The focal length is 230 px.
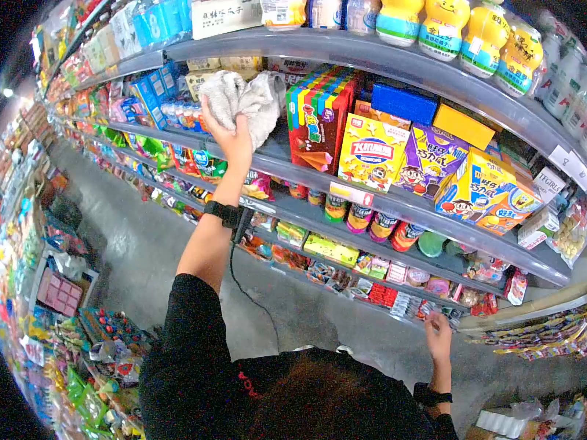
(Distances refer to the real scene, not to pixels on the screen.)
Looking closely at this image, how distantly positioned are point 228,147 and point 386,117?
277mm

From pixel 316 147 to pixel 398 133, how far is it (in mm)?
159

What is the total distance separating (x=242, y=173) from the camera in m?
0.38

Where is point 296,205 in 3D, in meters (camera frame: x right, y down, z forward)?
(0.010, -0.046, 0.725)

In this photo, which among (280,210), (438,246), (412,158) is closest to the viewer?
(412,158)

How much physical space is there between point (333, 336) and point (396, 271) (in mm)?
574

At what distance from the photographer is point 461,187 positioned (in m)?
0.31

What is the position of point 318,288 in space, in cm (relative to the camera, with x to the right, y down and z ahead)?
(12.8, 36.9, 116.5)

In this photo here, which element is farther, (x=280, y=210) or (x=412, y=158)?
(x=280, y=210)

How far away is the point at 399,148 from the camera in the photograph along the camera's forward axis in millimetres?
328

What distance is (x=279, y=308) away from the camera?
4.180ft

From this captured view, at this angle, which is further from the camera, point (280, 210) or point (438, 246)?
point (280, 210)

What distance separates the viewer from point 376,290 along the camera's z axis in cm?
102.4

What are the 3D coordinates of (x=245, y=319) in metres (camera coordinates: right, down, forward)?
(-0.316, 0.624, 1.306)

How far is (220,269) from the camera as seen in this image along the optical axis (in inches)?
13.53

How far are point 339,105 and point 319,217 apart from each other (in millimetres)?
427

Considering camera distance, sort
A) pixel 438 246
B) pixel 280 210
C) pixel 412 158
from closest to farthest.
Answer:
pixel 412 158
pixel 438 246
pixel 280 210

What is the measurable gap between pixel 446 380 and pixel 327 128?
0.56 metres

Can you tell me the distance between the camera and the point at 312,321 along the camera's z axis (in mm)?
1203

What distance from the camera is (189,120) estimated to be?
1.795 ft

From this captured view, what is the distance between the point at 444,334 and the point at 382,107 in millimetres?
475

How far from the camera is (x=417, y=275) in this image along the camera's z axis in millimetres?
826
